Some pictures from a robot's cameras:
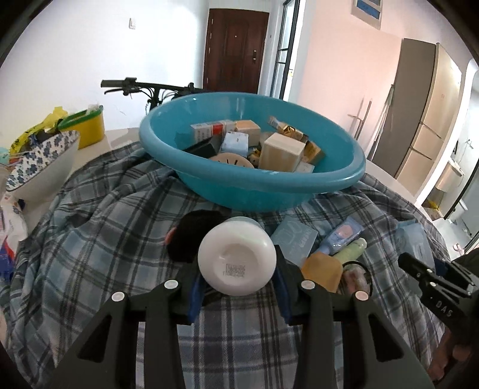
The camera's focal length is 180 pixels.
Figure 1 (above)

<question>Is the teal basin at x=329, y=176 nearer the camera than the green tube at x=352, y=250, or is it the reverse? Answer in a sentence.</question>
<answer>The teal basin at x=329, y=176 and the green tube at x=352, y=250 differ in depth, and the closer of them is the teal basin.</answer>
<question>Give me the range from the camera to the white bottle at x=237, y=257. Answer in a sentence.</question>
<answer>Seen from the camera, the white bottle at x=237, y=257 lies at a depth of 3.1 inches.</answer>
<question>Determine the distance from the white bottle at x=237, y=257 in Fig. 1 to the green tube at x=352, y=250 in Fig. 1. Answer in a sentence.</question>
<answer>The vector from the white bottle at x=237, y=257 in Fig. 1 to the green tube at x=352, y=250 in Fig. 1 has a length of 7.1 inches.</answer>
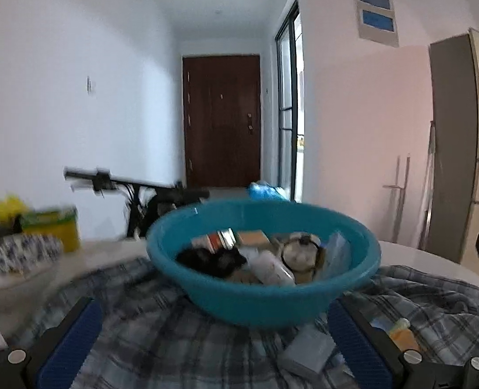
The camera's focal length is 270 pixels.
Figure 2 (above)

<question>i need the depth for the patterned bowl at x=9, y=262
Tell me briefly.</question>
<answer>The depth of the patterned bowl at x=9, y=262 is 13.7 inches.</answer>
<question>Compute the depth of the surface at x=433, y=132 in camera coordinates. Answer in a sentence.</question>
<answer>In this image, the depth of the surface at x=433, y=132 is roughly 61.0 inches.</answer>
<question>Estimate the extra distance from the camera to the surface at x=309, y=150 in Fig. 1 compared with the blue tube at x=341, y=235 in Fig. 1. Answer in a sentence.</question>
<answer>Behind the blue tube at x=341, y=235 in Fig. 1, at a greater camera distance, sits the surface at x=309, y=150 in Fig. 1, by 4.1 inches.</answer>
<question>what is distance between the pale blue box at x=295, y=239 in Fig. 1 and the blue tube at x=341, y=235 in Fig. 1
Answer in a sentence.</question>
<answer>The straight-line distance between the pale blue box at x=295, y=239 in Fig. 1 and the blue tube at x=341, y=235 in Fig. 1 is 2.9 inches.</answer>
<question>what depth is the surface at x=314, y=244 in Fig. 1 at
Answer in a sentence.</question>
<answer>The estimated depth of the surface at x=314, y=244 in Fig. 1 from the camera is 8.0 inches.</answer>
